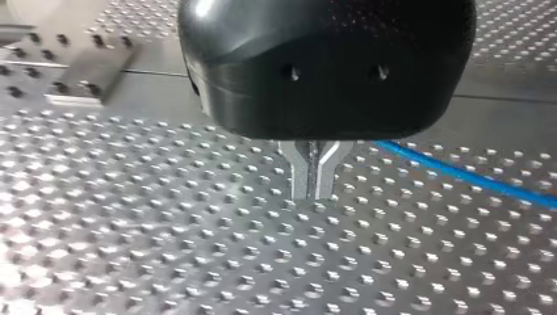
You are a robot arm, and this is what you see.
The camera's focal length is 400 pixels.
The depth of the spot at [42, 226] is 259mm.
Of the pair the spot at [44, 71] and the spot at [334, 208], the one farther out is the spot at [44, 71].
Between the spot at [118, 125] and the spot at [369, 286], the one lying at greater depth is the spot at [118, 125].
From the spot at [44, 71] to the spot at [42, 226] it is 187mm.
